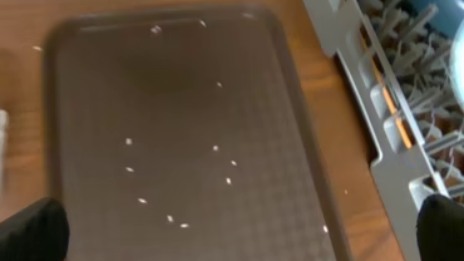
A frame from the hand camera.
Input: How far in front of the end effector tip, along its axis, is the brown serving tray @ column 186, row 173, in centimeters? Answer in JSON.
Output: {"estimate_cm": 28.6}
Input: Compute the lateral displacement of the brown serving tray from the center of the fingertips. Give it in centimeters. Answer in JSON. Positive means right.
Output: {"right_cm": -6.4}
